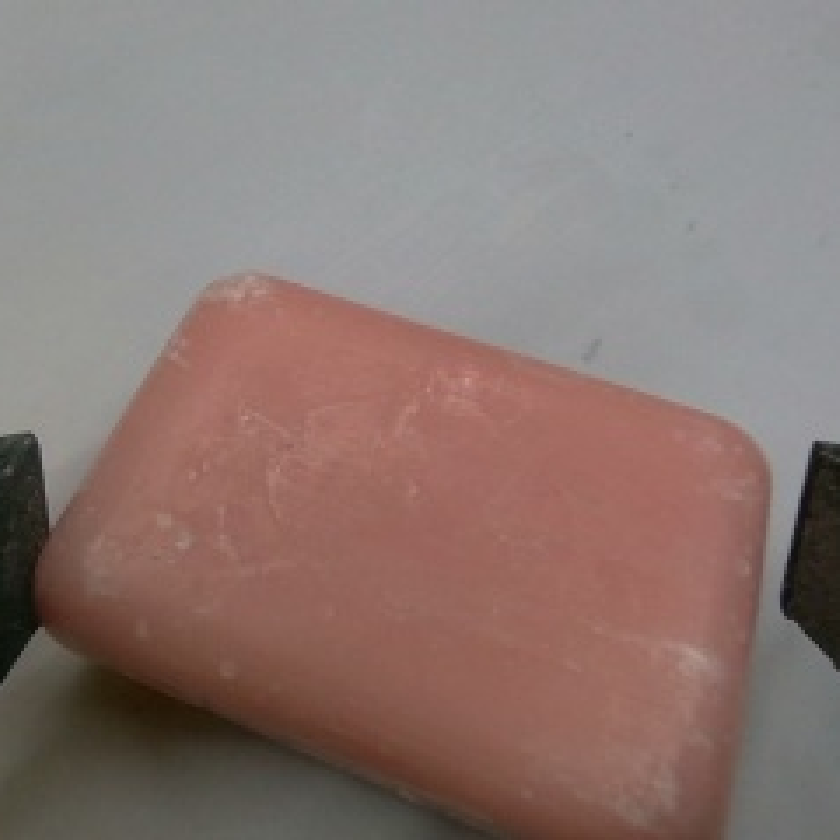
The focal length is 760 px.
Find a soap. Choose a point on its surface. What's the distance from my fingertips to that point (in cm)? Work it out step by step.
Where the fingertips would meet: at (408, 463), depth ~ 11.2 cm
Soap: at (404, 547), depth ~ 8.1 cm
Ahead = object depth - fingertip depth = 8.1 - 11.2 = -3.1 cm
Right of the fingertips ~ -0.3 cm
Down from the fingertips ~ 0.7 cm
Distance = sqrt(ahead**2 + right**2 + down**2) = sqrt((-3.1)**2 + (-0.3)**2 + 0.7**2) = 3.2 cm
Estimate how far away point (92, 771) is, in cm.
9.6
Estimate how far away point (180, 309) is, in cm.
13.2
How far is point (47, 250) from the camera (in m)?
0.14
